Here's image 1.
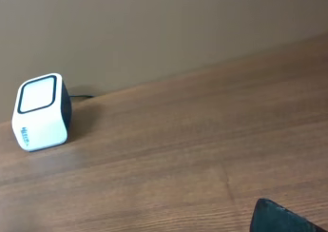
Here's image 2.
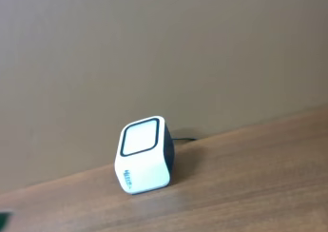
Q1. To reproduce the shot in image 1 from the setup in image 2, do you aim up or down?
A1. Down

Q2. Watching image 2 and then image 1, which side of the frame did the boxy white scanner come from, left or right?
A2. Right

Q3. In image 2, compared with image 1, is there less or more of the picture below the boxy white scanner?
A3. Less

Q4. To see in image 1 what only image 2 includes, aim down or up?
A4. Up

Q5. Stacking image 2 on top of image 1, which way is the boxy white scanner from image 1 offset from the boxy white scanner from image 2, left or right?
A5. Left

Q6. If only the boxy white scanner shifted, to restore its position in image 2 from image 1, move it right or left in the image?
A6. Right

